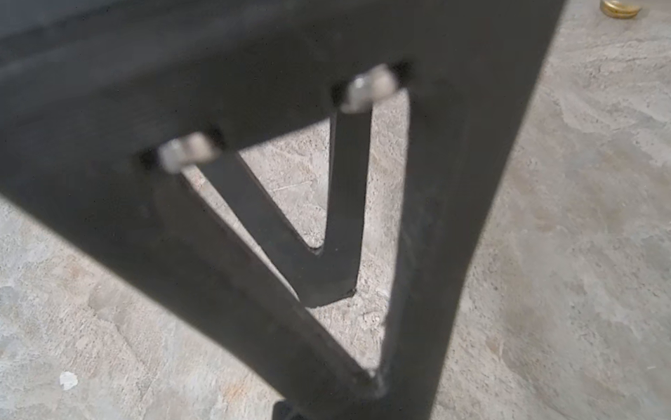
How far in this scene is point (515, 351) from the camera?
0.677 feet

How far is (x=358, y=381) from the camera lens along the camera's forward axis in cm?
7.6

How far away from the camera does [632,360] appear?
7.90 inches

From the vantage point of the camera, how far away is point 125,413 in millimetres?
200

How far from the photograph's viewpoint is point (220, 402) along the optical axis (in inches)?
7.88

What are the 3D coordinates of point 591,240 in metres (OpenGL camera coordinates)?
(0.129, -0.015, -0.238)

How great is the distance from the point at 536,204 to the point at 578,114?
77mm

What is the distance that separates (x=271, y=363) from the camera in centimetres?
6.9

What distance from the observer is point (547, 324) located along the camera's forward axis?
8.38 inches

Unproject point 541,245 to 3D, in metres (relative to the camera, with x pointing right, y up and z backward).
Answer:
(0.104, -0.017, -0.238)

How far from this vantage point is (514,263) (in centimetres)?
23.3

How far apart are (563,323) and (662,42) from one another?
23.3cm

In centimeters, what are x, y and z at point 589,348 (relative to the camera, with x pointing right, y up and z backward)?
(11.1, -5.6, -20.5)

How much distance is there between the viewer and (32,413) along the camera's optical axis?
0.202 meters
